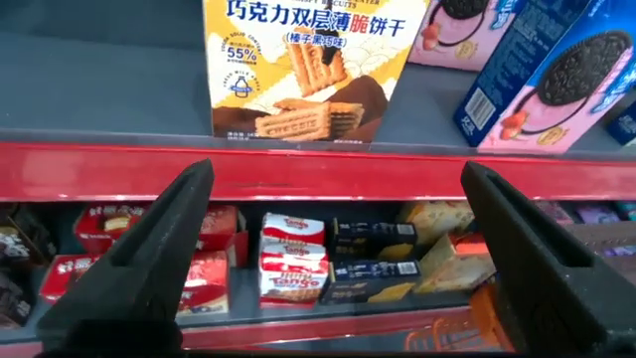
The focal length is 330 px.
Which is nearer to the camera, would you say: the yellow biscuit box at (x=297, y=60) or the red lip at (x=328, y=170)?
The yellow biscuit box
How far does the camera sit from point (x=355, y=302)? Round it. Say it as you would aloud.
Twenty-three inches
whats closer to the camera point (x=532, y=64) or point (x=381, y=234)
Point (x=532, y=64)
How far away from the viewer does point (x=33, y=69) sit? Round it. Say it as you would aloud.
Ten inches
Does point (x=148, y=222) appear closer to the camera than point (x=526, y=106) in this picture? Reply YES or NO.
YES
